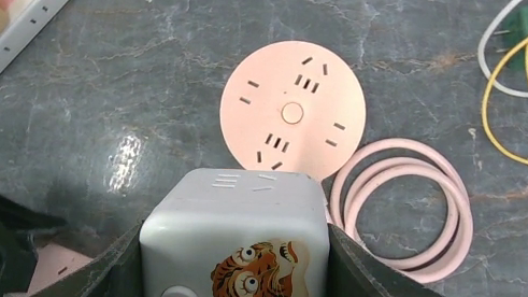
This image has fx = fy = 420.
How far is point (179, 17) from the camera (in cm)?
32.2
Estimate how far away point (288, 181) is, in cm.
15.3
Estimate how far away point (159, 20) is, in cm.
32.3
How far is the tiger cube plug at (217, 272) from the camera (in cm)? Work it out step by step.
Physical size ≈ 5.4 cm
Opposite edges: (143, 267), (325, 281)
Size in pixels = √((325 − 143)² + (281 − 267)²) = 183 px
Depth = focal length × physical size / size in pixels = 420 × 5.4 / 183 = 12.4 cm
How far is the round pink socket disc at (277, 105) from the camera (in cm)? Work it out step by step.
Physical size ≈ 9.9 cm
Opposite edges: (223, 97), (365, 119)
Size in pixels = √((365 − 223)² + (119 − 97)²) = 144 px
Depth = focal length × physical size / size in pixels = 420 × 9.9 / 144 = 28.9 cm
